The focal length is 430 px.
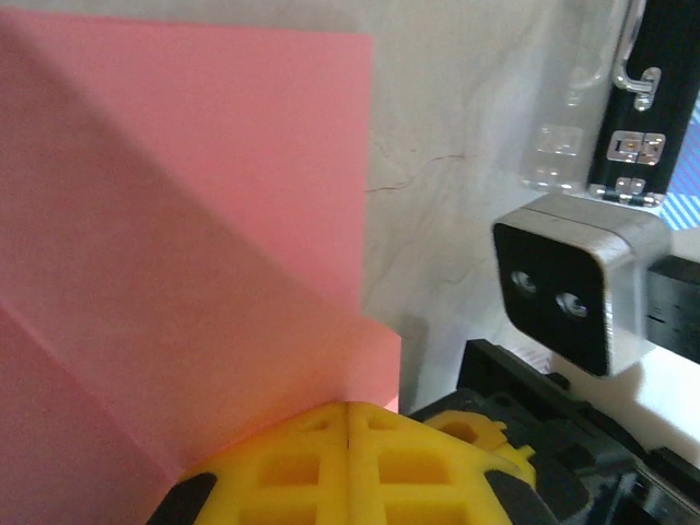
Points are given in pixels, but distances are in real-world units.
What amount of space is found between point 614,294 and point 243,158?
0.299 feet

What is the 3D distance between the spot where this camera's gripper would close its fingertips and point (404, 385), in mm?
64

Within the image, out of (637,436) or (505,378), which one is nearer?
(637,436)

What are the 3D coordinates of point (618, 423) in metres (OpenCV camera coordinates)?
(0.087, 0.051, 0.134)

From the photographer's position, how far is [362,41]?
0.084 m

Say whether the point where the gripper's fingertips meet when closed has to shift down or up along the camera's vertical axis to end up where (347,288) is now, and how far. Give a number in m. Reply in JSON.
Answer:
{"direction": "up", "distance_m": 0.029}

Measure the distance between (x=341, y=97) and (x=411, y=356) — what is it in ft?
0.318

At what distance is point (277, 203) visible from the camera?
0.076 metres

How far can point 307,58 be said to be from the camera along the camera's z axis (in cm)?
7.3

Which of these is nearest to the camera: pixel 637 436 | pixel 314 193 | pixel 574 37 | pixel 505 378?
pixel 314 193

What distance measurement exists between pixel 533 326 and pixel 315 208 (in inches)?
3.40

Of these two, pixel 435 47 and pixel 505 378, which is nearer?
pixel 435 47

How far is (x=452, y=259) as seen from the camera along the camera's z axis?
0.160 metres

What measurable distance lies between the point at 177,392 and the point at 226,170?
3.6 centimetres

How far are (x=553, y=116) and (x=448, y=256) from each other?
13.7 centimetres

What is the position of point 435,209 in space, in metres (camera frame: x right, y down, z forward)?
(0.029, -0.017, 0.135)

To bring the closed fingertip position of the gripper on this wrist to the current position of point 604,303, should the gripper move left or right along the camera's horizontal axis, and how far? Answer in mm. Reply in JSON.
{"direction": "right", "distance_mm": 62}

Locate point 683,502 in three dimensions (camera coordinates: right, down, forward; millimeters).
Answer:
(90, 63, 113)

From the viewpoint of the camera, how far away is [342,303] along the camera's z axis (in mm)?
102

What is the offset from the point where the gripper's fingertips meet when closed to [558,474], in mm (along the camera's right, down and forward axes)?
(56, 20, 19)

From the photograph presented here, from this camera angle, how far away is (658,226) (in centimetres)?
10.3

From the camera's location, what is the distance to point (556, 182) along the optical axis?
0.294 metres

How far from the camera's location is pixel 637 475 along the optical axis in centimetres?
11.8

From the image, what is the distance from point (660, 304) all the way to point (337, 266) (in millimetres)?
79

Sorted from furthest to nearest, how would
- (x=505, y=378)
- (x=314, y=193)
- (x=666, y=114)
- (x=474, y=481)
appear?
(x=666, y=114)
(x=505, y=378)
(x=314, y=193)
(x=474, y=481)

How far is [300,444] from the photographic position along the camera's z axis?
71 millimetres

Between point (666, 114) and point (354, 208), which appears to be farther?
point (666, 114)
